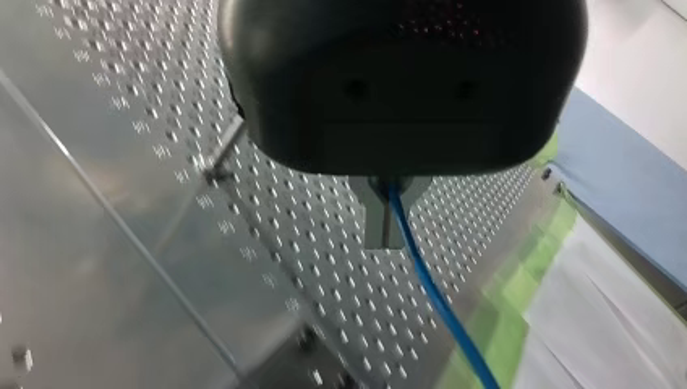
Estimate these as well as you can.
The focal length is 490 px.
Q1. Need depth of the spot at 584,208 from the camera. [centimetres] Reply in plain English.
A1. Along the camera's viewing axis, the spot at 584,208 is 82.5 centimetres out.

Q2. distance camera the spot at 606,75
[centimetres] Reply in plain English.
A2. From the viewpoint of this photo, the spot at 606,75 is 131.7 centimetres away.

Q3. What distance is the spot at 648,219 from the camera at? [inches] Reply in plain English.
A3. The depth of the spot at 648,219 is 35.5 inches.

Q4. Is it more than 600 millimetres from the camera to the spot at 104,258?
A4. no

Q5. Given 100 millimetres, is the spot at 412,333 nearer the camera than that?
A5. no

